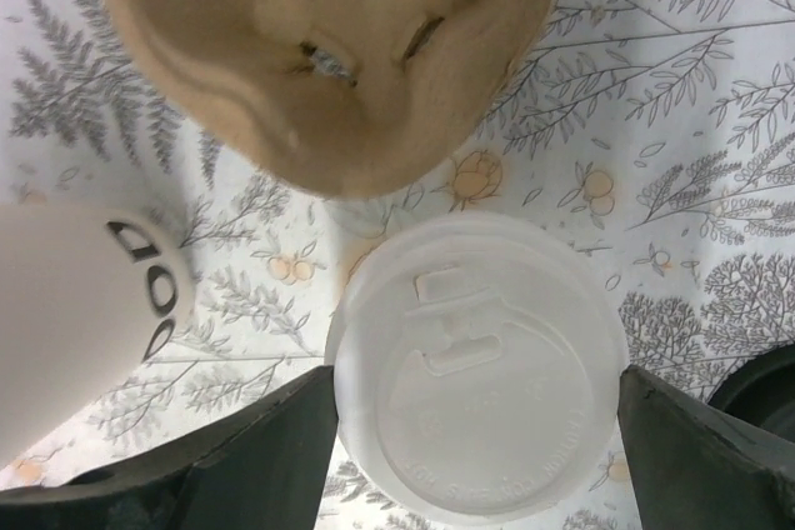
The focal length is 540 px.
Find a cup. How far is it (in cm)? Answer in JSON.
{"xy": [68, 275], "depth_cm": 16.0}
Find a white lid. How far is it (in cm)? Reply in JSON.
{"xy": [476, 338], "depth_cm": 14.7}
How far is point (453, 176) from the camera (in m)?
0.202
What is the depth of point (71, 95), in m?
0.206
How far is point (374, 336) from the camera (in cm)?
14.8
